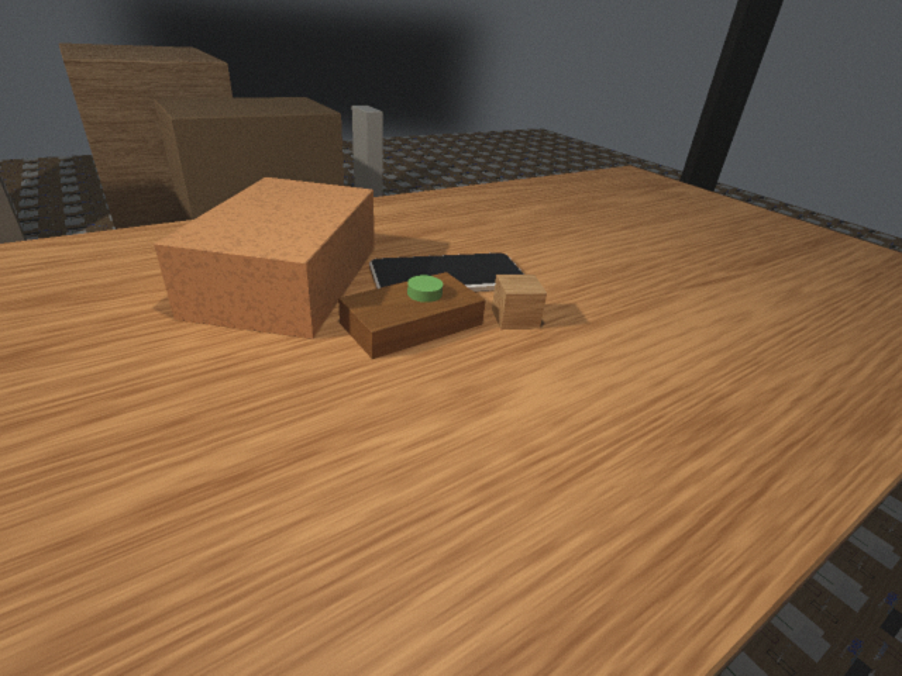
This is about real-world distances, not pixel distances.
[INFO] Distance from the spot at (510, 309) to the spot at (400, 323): 98 millimetres
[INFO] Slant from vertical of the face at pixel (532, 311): 0°
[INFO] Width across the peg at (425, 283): 29 millimetres
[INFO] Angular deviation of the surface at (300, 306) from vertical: 0°
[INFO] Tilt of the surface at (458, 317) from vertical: 0°
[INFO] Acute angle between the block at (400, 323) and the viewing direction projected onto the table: 52°
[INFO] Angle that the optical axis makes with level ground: 33°
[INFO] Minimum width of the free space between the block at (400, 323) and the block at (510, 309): 14 millimetres
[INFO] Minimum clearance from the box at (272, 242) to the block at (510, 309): 138 millimetres
